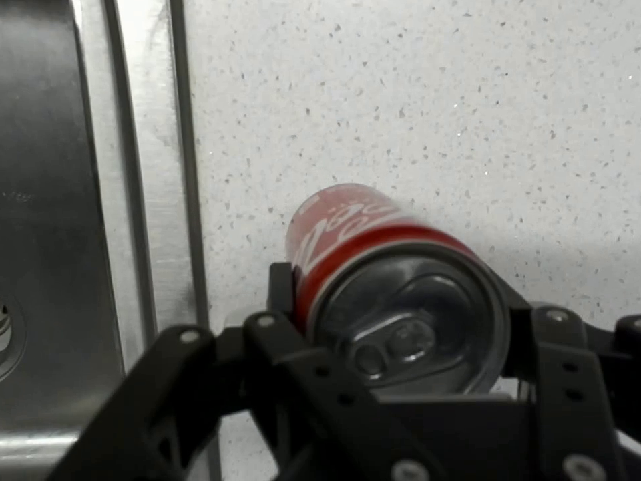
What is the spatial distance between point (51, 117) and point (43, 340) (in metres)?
0.18

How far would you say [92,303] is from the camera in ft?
1.28

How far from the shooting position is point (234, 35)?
23.3 centimetres

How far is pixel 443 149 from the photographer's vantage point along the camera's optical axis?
0.844 feet

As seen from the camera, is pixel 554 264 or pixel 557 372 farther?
pixel 554 264

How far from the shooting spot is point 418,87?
24.8cm

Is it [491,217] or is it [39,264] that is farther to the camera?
[39,264]

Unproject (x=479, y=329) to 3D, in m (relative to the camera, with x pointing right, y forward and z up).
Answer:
(0.044, 0.140, -0.025)

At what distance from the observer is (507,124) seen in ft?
0.84

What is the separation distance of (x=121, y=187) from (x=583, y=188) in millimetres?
244

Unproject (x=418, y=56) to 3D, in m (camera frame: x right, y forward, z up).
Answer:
(0.048, 0.244, 0.091)

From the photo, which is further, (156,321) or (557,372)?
(156,321)

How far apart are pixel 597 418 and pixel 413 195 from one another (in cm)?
18.7

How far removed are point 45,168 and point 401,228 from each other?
32.2 cm

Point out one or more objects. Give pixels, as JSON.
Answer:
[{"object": "can", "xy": [348, 220]}]

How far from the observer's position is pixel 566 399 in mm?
88

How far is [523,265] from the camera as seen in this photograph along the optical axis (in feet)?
0.91

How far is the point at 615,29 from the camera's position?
251 mm
